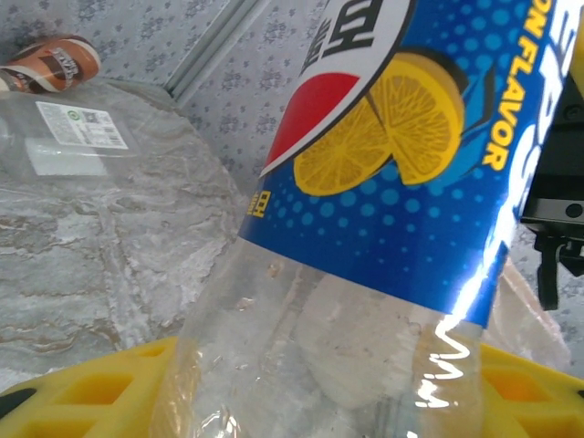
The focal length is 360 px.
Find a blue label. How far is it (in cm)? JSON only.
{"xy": [398, 173], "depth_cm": 6.4}
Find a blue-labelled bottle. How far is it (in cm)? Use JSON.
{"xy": [339, 321], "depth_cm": 6.6}
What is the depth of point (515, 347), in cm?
40.0
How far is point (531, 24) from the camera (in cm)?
6.3
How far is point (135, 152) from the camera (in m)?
0.445
